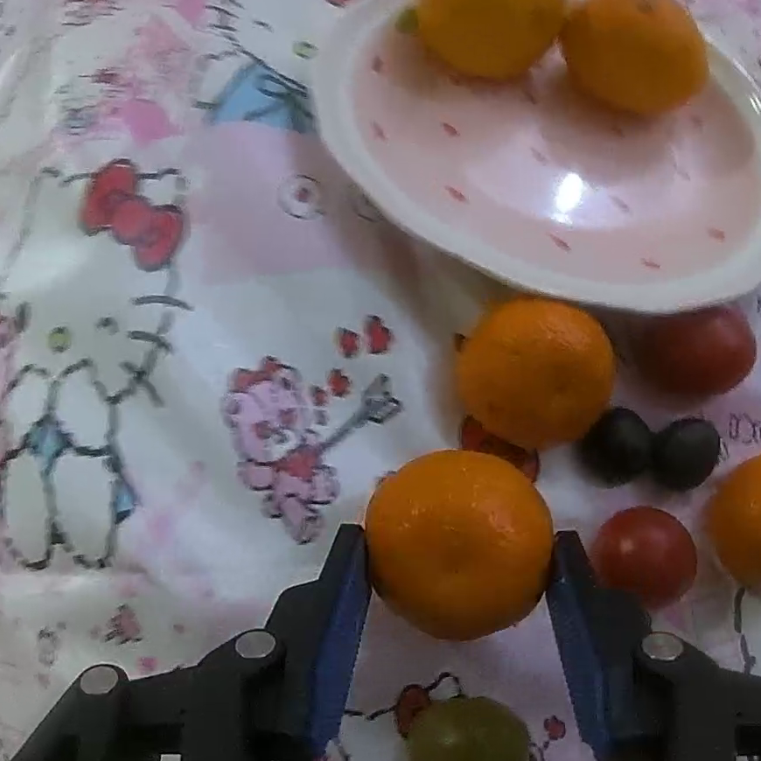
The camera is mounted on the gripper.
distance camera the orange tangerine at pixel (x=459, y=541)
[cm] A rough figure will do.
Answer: 10 cm.
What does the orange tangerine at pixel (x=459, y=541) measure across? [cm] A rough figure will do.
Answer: 4 cm.
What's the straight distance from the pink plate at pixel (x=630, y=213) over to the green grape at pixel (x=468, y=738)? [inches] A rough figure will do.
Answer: 7 in.
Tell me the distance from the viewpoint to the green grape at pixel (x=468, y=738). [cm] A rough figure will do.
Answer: 12 cm.
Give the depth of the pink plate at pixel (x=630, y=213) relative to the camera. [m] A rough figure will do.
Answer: 0.19 m.
